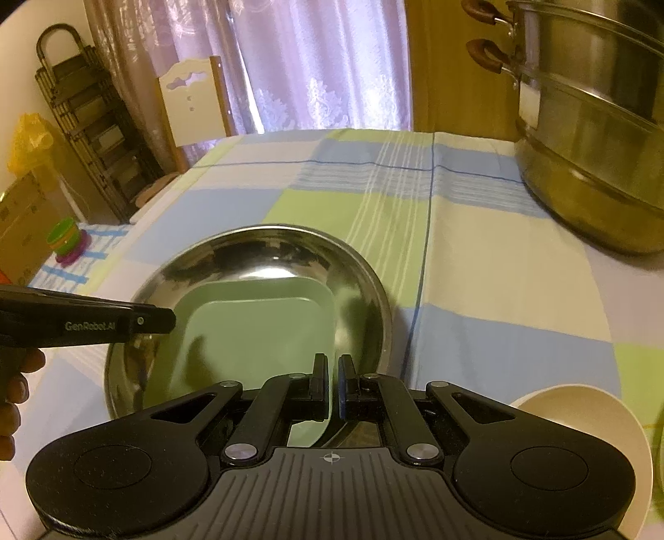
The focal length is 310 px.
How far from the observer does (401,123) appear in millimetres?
1240

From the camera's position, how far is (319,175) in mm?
382

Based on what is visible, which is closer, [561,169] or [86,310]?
[86,310]

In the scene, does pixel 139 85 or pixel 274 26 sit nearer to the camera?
pixel 274 26

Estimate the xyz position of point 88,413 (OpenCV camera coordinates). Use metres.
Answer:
(-0.211, 0.113, 0.193)

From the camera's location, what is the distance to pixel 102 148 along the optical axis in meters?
1.46

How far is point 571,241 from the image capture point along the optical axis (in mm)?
242

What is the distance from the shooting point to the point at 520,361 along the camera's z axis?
180 mm

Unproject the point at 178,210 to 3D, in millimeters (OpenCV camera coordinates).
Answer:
(-208, -102, 385)

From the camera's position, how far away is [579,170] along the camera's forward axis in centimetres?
19.9

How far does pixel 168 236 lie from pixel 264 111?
4.308 feet

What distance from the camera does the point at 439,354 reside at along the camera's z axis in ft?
0.65

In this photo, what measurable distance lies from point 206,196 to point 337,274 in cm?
27.0

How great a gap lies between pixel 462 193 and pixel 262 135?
15.22 inches

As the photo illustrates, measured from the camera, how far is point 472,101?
379 mm

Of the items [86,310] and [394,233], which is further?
[394,233]

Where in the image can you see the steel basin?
(365, 286)

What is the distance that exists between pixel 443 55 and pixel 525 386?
44.0 centimetres
